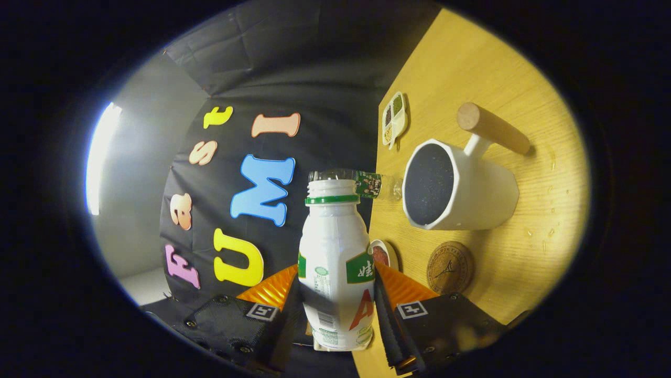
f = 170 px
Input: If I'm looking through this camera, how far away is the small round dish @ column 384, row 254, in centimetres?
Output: 31.3 centimetres
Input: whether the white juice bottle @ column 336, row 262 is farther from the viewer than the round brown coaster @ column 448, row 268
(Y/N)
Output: N
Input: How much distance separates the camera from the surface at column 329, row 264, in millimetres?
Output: 95 millimetres
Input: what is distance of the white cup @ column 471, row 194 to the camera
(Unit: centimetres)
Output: 7.5 centimetres
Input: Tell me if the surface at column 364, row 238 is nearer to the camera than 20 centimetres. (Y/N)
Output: Y
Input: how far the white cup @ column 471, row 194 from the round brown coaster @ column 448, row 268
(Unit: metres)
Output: 0.140 metres
